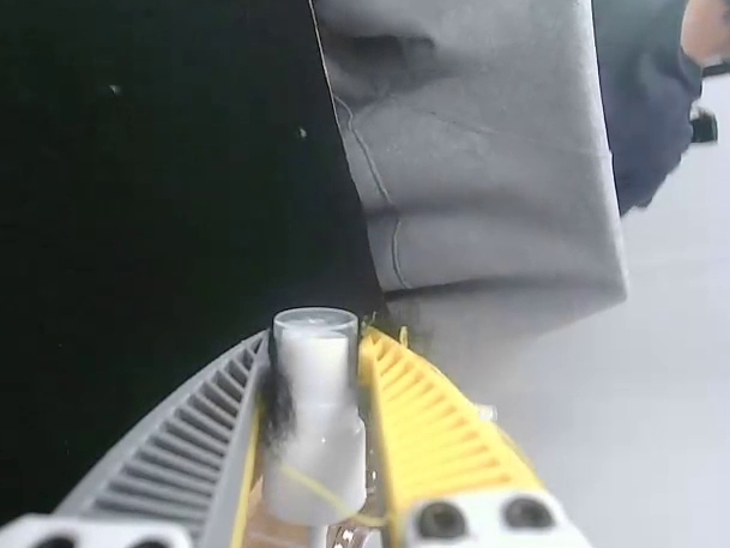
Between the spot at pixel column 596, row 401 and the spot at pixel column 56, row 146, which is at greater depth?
the spot at pixel column 596, row 401

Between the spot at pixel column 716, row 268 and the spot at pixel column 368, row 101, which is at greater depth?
the spot at pixel column 716, row 268

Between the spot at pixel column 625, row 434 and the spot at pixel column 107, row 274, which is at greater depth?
the spot at pixel column 625, row 434

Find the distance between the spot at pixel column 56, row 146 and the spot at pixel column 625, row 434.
1443 mm

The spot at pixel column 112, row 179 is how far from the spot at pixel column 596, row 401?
1475 mm

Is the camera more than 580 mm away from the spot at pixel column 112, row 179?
no

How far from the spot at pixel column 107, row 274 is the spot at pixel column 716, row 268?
1813 mm

